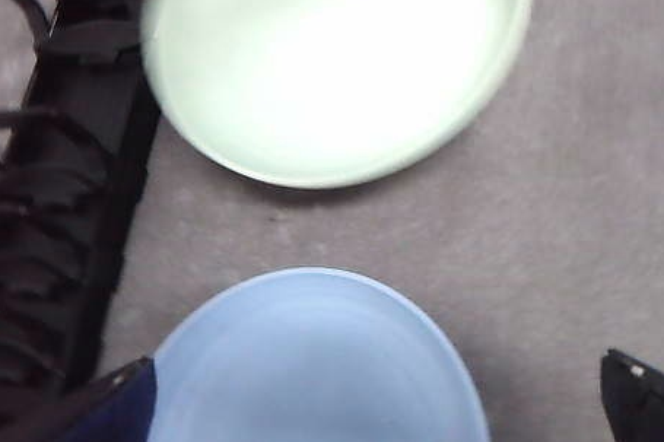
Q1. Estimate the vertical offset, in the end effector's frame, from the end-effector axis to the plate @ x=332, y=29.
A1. up by 4.9cm

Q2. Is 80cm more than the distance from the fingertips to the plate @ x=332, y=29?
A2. yes

